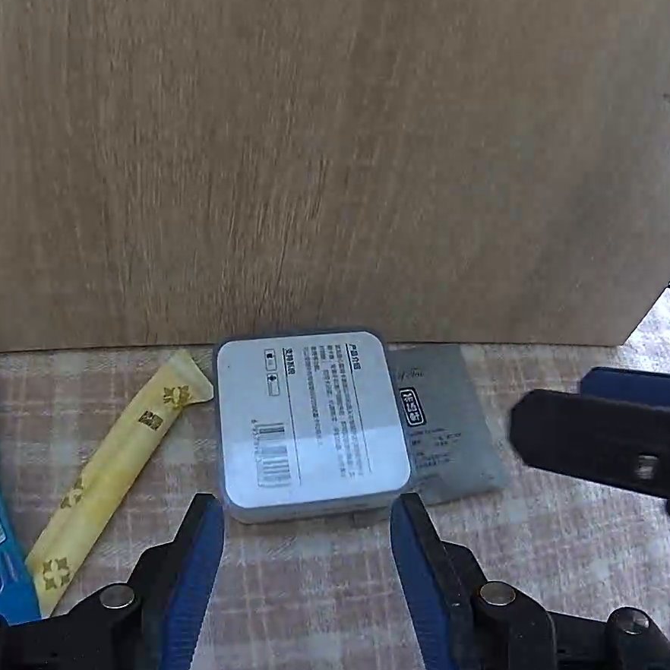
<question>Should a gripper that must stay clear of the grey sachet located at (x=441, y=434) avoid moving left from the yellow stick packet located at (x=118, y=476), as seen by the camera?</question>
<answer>no</answer>
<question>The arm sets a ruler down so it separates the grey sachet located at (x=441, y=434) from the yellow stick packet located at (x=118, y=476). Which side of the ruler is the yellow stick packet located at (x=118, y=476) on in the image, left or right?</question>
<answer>left</answer>
